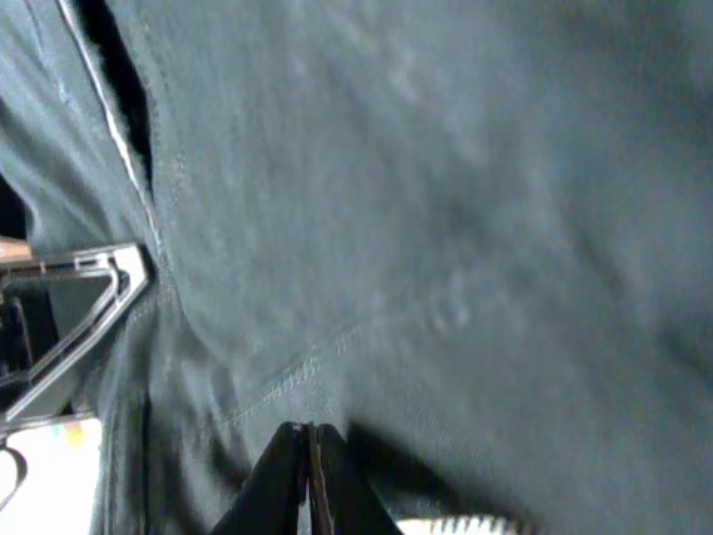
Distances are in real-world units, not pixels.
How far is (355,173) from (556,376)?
54 millimetres

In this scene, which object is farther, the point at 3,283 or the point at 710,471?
the point at 3,283

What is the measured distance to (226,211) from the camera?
134 mm

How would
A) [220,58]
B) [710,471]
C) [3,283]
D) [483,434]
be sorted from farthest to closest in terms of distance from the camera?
[3,283], [220,58], [483,434], [710,471]

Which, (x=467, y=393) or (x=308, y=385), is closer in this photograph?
(x=467, y=393)

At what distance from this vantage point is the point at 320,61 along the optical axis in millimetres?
98

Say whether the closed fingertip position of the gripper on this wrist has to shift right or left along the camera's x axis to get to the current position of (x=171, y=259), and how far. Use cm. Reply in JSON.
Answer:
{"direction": "left", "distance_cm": 5.2}

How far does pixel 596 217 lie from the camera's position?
0.075m

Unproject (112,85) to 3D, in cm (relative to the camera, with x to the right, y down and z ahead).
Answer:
(-7.9, -5.9, 14.8)

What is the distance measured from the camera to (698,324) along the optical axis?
0.070 meters

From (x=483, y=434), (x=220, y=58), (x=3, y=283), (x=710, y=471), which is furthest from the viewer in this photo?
(x=3, y=283)

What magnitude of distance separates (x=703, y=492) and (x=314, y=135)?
0.091m

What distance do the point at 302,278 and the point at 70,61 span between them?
0.377 ft

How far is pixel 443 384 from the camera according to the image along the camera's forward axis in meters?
0.099

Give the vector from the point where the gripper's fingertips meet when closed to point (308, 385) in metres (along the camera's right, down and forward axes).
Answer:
(-0.003, -0.003, 0.034)

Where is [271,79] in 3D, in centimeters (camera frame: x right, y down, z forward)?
(-2.0, -4.3, 10.9)

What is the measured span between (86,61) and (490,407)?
155 millimetres

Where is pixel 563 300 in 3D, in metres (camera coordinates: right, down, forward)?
(0.033, 0.005, 0.082)

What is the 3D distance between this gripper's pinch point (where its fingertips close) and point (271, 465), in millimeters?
25

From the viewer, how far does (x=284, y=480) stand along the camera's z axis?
66mm

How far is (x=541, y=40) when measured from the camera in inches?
2.79

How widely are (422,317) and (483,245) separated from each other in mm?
20

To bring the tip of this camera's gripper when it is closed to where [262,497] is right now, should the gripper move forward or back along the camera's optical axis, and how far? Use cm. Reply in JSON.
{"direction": "back", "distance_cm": 3.3}

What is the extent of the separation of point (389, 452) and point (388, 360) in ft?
0.074

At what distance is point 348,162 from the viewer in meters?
0.102

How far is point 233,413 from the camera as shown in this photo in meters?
0.150

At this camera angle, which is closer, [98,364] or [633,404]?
[633,404]
